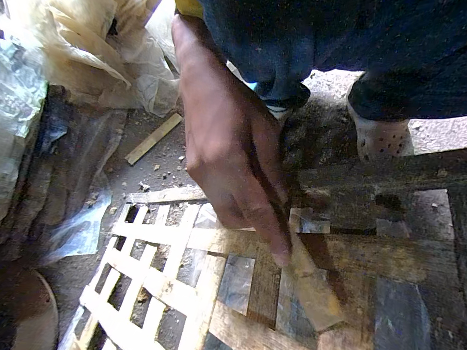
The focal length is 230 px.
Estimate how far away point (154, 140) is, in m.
0.540
